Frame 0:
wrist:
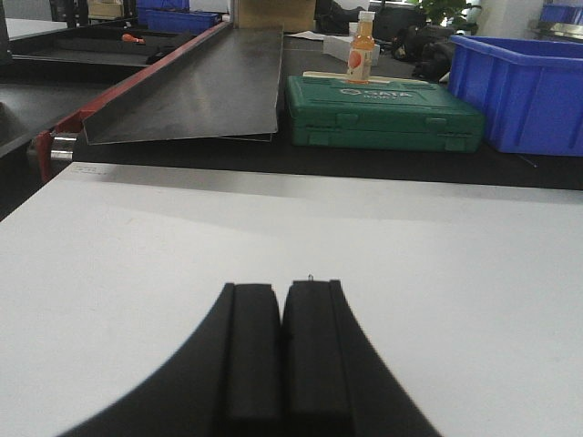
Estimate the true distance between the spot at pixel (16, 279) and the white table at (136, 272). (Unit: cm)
about 12 cm

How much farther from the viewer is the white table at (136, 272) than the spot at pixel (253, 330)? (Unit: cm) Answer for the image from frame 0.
about 39 cm

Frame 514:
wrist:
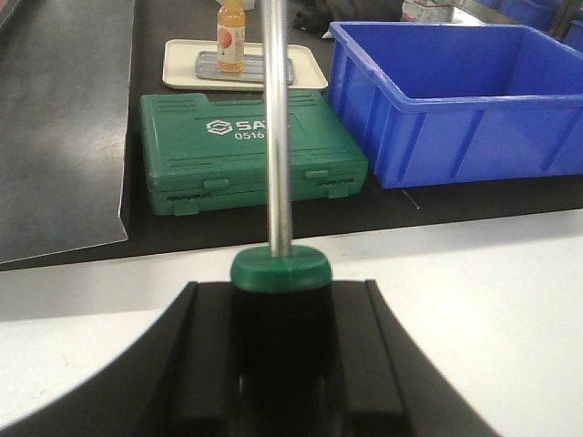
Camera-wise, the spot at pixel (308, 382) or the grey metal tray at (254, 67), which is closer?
the spot at pixel (308, 382)

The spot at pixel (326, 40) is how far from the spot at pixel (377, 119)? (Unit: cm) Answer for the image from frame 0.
about 122 cm

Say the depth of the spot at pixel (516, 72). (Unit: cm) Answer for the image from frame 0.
about 76 cm

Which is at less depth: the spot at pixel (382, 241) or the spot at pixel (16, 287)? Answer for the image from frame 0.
the spot at pixel (16, 287)

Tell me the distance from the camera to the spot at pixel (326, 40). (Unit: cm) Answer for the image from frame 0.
about 188 cm

